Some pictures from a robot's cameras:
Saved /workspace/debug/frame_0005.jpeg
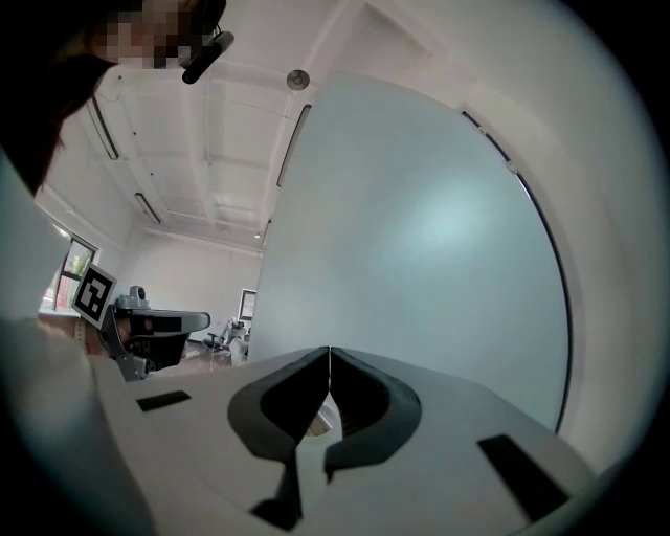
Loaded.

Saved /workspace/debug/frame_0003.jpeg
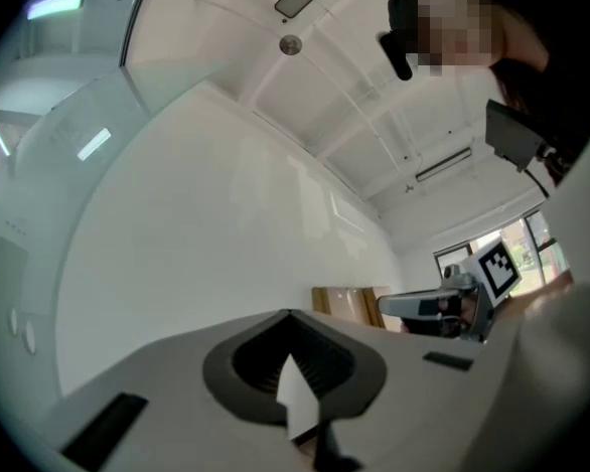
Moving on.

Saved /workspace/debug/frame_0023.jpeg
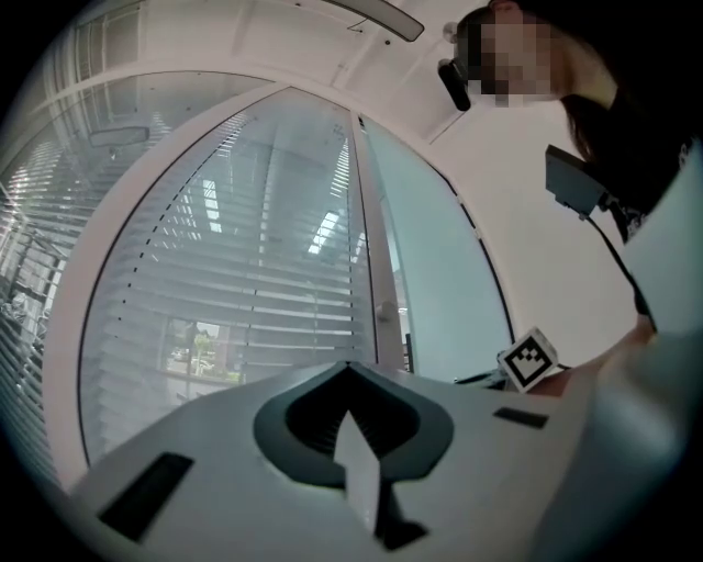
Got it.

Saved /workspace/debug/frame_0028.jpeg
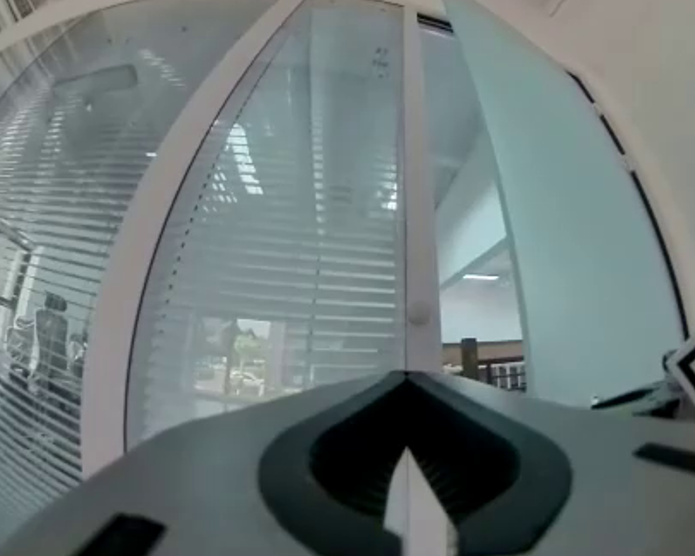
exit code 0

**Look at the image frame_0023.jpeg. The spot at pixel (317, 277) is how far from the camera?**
0.8ft

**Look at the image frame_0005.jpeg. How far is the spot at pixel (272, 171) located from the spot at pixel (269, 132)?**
2.6ft

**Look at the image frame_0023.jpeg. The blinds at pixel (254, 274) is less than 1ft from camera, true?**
yes

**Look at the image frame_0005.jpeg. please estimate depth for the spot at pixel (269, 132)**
6.2ft

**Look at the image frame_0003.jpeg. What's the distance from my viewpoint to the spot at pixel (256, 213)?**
3.5ft

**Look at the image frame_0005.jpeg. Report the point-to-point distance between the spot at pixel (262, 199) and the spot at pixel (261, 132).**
5.3ft

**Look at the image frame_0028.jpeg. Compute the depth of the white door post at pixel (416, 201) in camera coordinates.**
1.4ft

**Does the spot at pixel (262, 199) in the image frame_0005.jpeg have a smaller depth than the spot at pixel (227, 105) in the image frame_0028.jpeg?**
no

